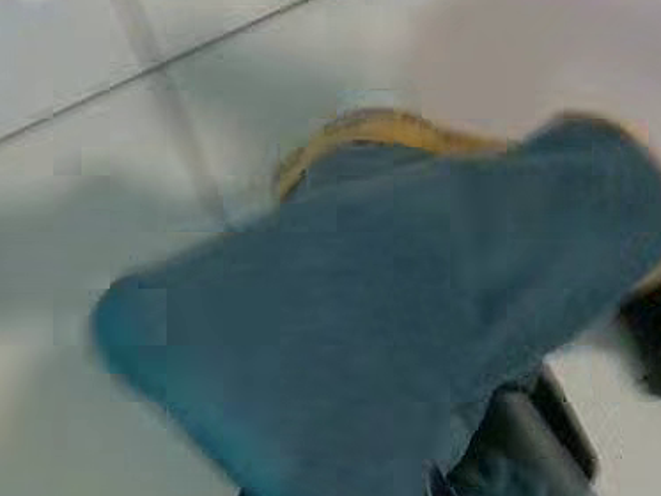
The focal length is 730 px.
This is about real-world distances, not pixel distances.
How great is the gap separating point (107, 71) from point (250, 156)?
0.484 ft

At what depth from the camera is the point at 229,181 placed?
649mm

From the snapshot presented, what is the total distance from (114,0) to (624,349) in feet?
1.71

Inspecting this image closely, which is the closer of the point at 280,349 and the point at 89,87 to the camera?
the point at 280,349

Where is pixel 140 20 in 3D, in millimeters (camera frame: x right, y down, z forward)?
(-164, -196, 633)

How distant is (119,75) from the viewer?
0.64 m

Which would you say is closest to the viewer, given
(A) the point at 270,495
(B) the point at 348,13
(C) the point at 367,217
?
(A) the point at 270,495

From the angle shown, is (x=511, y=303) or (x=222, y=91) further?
(x=222, y=91)

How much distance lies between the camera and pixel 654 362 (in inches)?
21.28

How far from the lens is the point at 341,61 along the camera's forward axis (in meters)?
0.64

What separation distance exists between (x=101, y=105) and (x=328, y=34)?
0.687ft

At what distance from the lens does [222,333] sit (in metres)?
0.07

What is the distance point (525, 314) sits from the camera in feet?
0.40

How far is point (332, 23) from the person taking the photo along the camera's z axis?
63.0 centimetres

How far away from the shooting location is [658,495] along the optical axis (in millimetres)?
668

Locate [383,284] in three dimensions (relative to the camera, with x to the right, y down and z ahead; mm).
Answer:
(6, 5, 90)

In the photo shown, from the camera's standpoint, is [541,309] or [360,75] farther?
[360,75]

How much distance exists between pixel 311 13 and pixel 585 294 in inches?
21.22

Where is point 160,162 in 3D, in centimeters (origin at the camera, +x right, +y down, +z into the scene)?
(-15.3, -7.7, 65.0)

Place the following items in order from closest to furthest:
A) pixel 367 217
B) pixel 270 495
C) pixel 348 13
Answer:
pixel 270 495, pixel 367 217, pixel 348 13

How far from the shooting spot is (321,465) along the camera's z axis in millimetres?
70

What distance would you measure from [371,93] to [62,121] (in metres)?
0.28

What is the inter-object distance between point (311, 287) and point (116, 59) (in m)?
0.61
